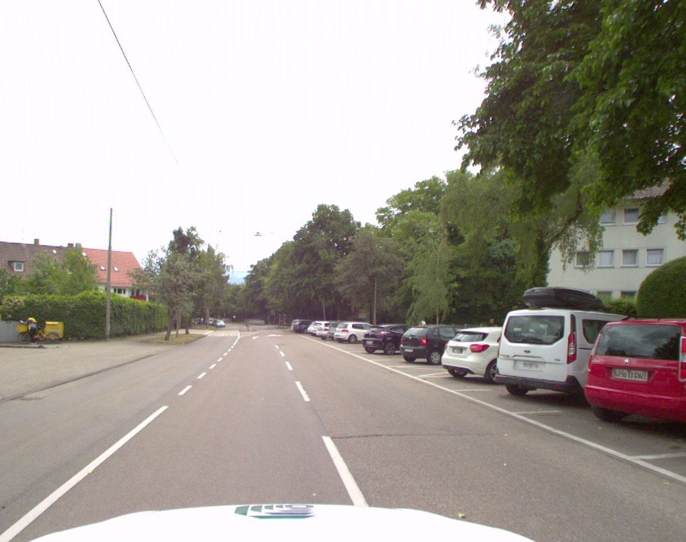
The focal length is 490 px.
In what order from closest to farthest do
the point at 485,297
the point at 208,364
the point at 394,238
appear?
the point at 208,364, the point at 485,297, the point at 394,238

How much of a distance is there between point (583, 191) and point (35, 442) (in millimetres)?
13604

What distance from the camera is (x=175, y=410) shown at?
26.2ft

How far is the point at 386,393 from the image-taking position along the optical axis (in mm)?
10201

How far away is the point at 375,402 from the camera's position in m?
9.13

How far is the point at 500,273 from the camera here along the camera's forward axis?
147ft

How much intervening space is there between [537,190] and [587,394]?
190 inches

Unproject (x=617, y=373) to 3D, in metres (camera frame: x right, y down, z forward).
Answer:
(3.83, 1.48, 7.55)

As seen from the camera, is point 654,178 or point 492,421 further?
point 654,178

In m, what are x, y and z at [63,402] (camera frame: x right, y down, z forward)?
(-5.45, 2.50, 8.53)

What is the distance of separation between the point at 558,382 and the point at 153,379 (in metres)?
9.39

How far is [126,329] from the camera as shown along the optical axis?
33995mm

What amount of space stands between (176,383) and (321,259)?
4364cm

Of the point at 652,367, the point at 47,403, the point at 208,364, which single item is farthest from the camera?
the point at 208,364

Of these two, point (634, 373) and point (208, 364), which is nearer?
point (634, 373)

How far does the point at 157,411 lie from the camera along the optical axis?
7.91m

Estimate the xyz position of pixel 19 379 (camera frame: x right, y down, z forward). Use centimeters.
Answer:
(-825, 270, 1106)

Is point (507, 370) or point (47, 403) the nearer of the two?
point (47, 403)

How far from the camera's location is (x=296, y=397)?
966cm

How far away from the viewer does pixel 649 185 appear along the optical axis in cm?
1240

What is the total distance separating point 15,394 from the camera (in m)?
9.13

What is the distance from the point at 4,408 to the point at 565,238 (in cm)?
2723

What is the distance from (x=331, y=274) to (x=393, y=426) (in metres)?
46.2
